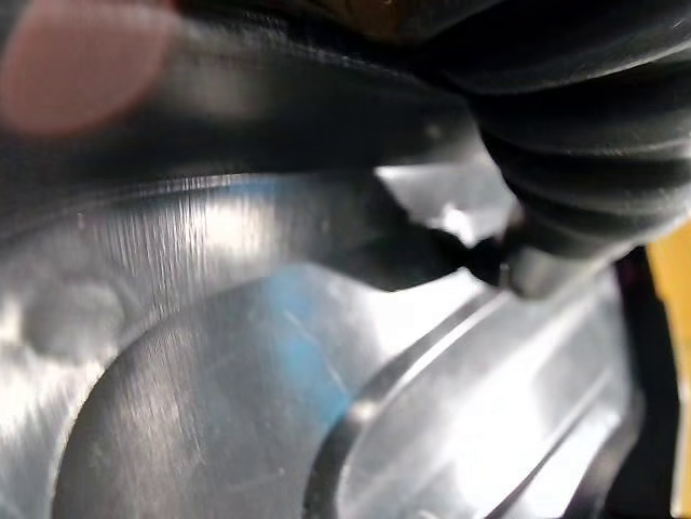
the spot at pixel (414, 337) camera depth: 10 cm
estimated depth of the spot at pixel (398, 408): 10 cm
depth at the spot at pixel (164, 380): 6 cm
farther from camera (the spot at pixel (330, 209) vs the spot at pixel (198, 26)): the spot at pixel (330, 209)
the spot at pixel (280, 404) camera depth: 8 cm
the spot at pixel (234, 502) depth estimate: 7 cm
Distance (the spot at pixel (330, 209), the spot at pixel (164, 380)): 5 cm
